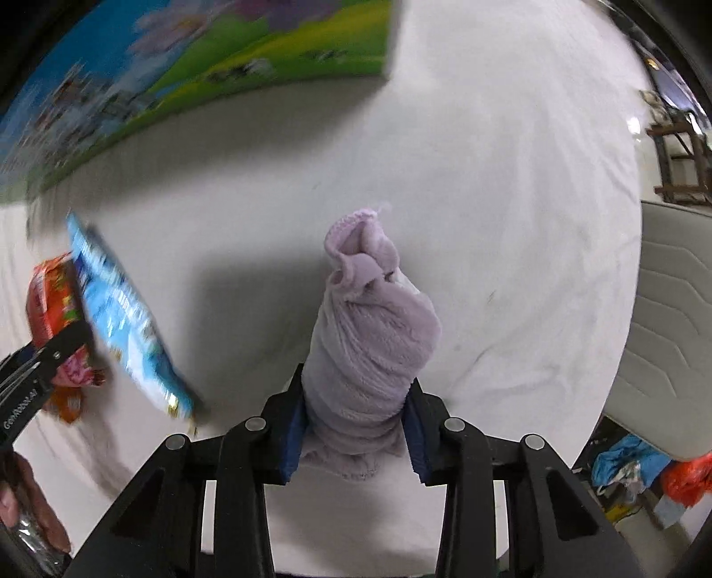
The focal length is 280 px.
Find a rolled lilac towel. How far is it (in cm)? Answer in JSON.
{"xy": [367, 343], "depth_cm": 8.2}
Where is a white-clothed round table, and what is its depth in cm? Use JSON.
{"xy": [512, 186], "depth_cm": 10.5}
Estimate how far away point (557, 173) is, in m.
0.102
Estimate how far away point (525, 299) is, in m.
0.112
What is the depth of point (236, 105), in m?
0.099
